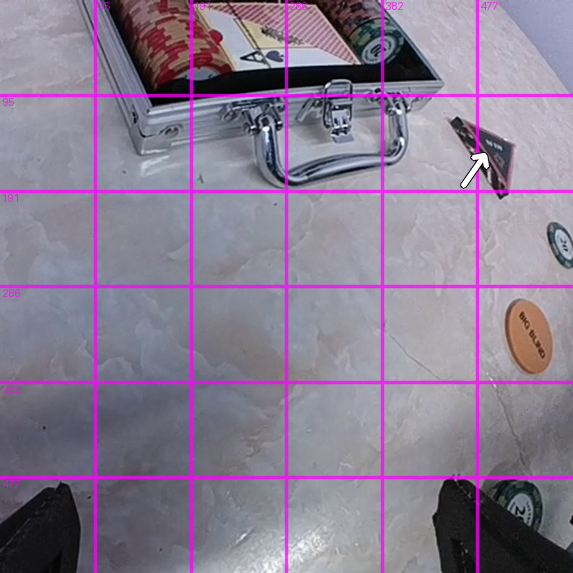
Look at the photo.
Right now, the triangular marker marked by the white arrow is 11.5 inches from the gripper tips.
